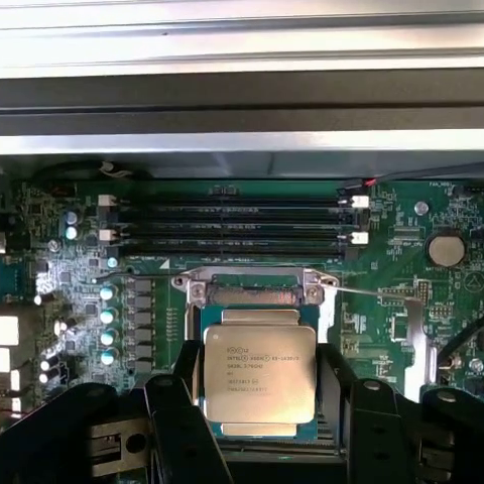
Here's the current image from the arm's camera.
**Question:** What's the distance from my viewpoint to the green motherboard, in centimetres?
**Answer:** 25.3 cm

**Question:** What distance separates the small square cpu from the camera, in centimetres?
**Answer:** 13.5 cm

**Question:** Can you estimate how wide the small square cpu actually is, in centimetres?
**Answer:** 3.8 cm

